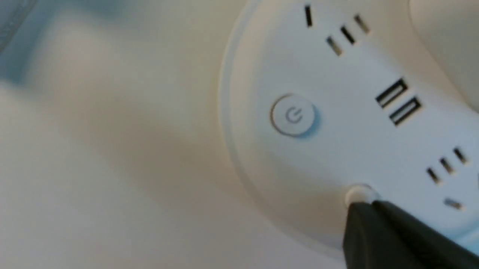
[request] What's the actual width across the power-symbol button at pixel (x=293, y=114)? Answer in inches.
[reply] About 0.7 inches.
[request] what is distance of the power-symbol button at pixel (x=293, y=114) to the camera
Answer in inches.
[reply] About 5.3 inches.
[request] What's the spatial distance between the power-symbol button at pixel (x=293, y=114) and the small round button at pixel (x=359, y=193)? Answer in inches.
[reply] About 1.6 inches.
